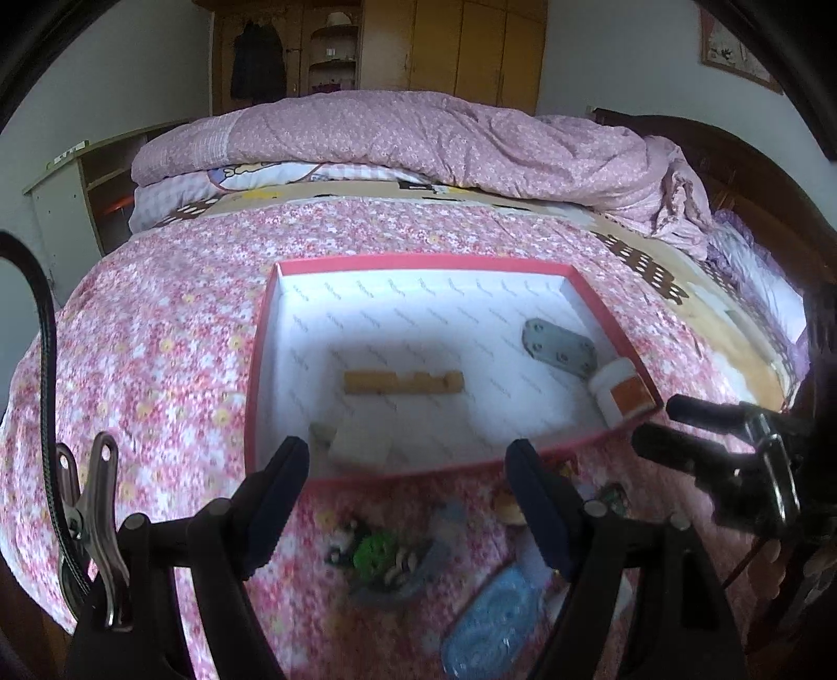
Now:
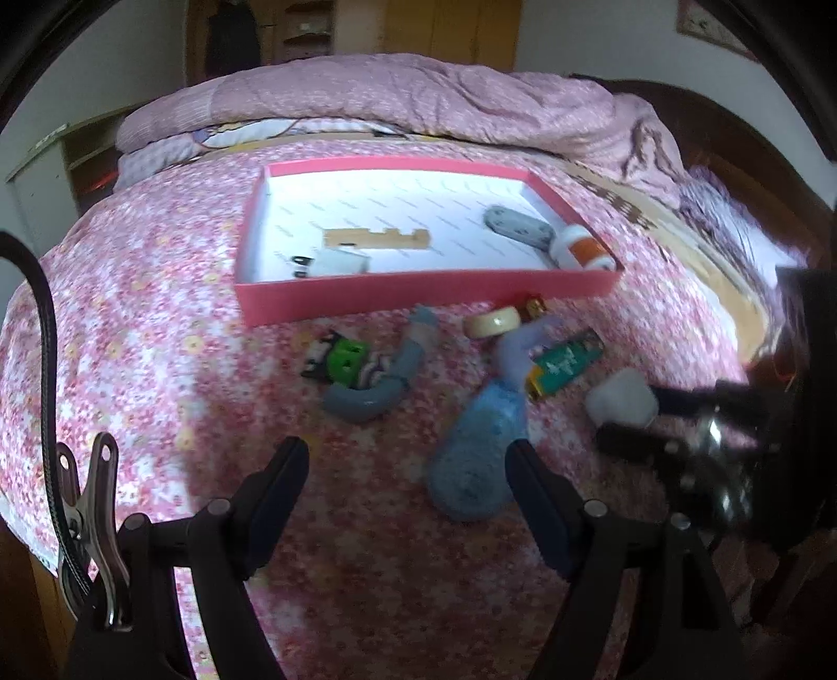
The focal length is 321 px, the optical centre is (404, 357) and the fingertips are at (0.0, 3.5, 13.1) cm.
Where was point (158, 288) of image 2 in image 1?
[166, 413]
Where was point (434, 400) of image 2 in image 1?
[455, 584]
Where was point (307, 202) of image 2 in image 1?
[326, 313]
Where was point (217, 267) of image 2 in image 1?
[227, 402]
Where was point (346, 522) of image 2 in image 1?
out of view
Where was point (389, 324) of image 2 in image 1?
[416, 502]
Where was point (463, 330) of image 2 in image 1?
[490, 503]
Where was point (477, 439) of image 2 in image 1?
[491, 623]
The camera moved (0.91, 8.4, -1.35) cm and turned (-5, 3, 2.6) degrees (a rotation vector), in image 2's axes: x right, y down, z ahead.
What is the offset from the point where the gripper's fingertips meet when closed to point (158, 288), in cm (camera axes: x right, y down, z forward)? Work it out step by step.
Match in image 1: (166, 413)
Lens distortion: too large to triangulate
Depth by eye ≈ 18.2 cm
Right of the camera ≈ -18.2 cm
Down from the camera ≈ -5.1 cm
From the fingertips = (right, down, depth) − fingertips = (-18.2, -5.1, 18.2) − (0.0, 3.5, 13.1) = (-18.2, -8.6, 5.1) cm
Between the fingers? no
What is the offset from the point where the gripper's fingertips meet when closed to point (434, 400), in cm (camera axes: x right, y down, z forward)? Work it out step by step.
Match in image 1: (455, 584)
Lens distortion: too large to triangulate
Depth by eye ≈ 16.2 cm
Right of the camera = (x − centre x) × depth / focal length = (434 − 404) × 16.2 / 321 = 1.5 cm
Down from the camera = (y − centre y) × depth / focal length = (400 − 357) × 16.2 / 321 = 2.2 cm
From the fingertips = (right, down, depth) − fingertips = (1.5, 2.2, 16.2) − (0.0, 3.5, 13.1) = (1.5, -1.3, 3.1) cm
Between the fingers? no
